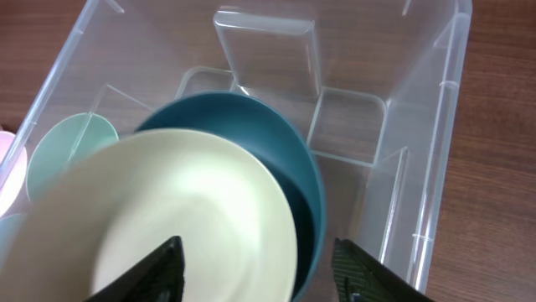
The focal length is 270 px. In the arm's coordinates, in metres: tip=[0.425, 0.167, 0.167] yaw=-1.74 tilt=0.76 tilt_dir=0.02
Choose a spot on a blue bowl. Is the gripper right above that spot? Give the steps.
Blue bowl: at (231, 116)
Going straight down, the gripper lands at: (295, 243)
Gap right in the image ~ -0.057 m
Gap up in the image ~ 0.113 m
Image right, in the arm's axes = (cos(yaw), sin(yaw)) = (cos(-1.74), sin(-1.74)) = (-0.168, -0.986)
Image up, in the arm's axes = (-sin(yaw), cos(yaw)) = (0.986, -0.168)
Move = gap right * image right + gap up * image up = -0.057 * (-0.168, -0.986) + 0.113 * (0.986, -0.168) = (0.121, 0.037) m
New position = tip + move = (0.425, 0.167) + (0.121, 0.037) = (0.546, 0.204) m
Distance to move = sqrt(0.121**2 + 0.037**2) = 0.127 m
Lined up (within 0.02 m)? 0.127 >= 0.02, so no
